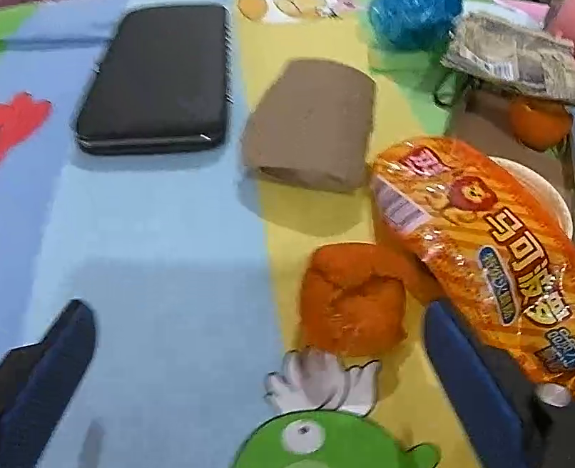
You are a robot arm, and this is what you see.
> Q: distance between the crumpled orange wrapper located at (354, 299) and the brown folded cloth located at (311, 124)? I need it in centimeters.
8 centimetres.
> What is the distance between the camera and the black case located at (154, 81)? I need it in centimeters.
22 centimetres.
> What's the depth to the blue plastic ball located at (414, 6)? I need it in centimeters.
26 centimetres.
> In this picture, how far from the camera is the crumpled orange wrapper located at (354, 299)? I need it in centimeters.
13 centimetres.
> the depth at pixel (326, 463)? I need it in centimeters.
12 centimetres.
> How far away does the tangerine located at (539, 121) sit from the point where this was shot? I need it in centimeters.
21 centimetres.
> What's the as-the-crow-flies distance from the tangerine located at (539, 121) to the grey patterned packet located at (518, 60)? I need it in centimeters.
5 centimetres.
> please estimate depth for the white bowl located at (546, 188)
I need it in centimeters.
17 centimetres.
